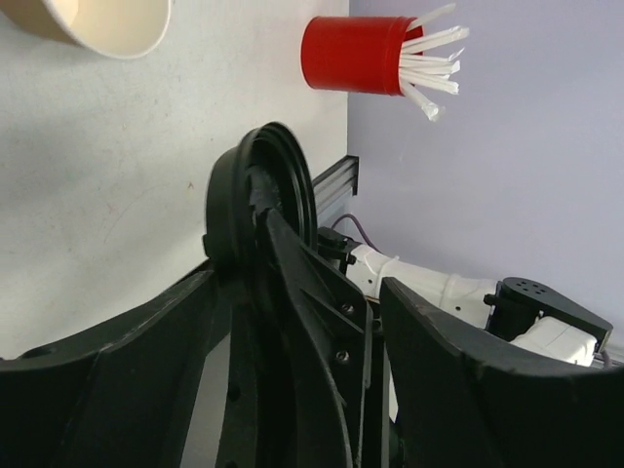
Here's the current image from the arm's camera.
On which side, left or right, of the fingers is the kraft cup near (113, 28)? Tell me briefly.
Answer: I'm going with left.
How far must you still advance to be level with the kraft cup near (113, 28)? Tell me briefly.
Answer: Approx. 20.2 cm.
